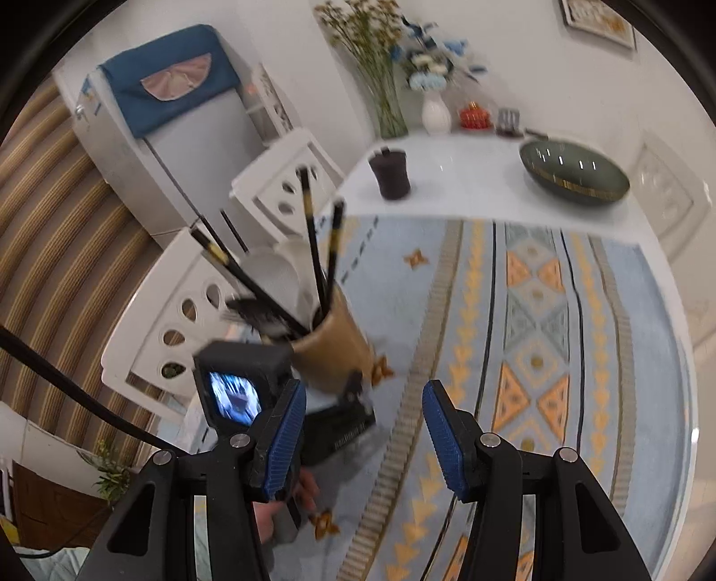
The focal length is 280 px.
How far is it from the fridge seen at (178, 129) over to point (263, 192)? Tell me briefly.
Around 568 millimeters.

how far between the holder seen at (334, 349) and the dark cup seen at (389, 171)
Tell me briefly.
~394 millimeters

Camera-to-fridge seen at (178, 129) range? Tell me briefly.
640 millimeters.

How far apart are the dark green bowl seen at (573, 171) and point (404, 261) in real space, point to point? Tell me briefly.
470 millimeters

